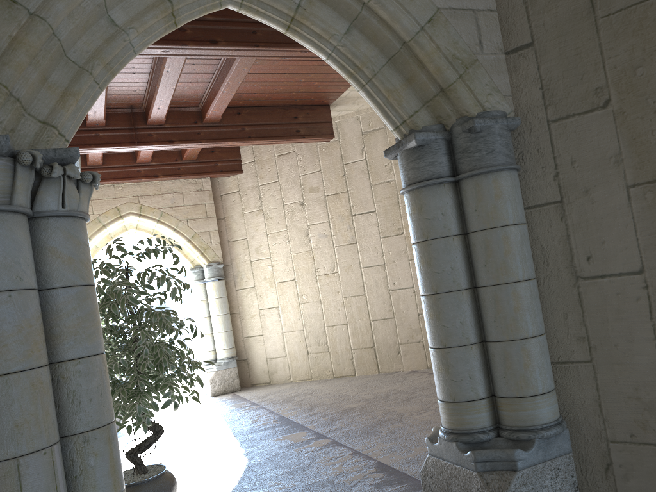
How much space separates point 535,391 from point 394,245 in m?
4.86

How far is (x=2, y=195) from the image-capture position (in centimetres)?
165

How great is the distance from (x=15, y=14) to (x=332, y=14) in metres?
1.15

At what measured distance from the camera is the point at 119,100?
18.5 ft

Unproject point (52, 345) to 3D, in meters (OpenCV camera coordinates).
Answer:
(-0.86, 0.23, 1.78)

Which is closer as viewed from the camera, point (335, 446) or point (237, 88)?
point (335, 446)

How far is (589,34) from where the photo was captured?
228 cm

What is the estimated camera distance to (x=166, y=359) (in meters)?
3.01

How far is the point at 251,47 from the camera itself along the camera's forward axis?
404cm

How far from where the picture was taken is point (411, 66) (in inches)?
92.0

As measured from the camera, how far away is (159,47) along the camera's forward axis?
3.80 metres

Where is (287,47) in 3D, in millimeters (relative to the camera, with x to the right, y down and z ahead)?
(-292, -1643, 4137)

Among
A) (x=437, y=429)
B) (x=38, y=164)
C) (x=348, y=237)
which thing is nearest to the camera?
(x=38, y=164)

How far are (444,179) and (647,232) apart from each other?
81 cm

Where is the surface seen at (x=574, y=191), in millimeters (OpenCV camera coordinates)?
(1022, -337, 2354)

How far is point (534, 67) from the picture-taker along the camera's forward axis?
95.1 inches

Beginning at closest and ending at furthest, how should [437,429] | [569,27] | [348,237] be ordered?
[569,27] → [437,429] → [348,237]

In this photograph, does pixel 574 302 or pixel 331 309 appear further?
pixel 331 309

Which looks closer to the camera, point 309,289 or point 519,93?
point 519,93

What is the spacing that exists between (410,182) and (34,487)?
1.77m

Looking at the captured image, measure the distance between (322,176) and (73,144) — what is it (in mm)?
3023

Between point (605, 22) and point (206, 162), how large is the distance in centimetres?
608

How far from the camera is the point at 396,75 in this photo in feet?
7.83
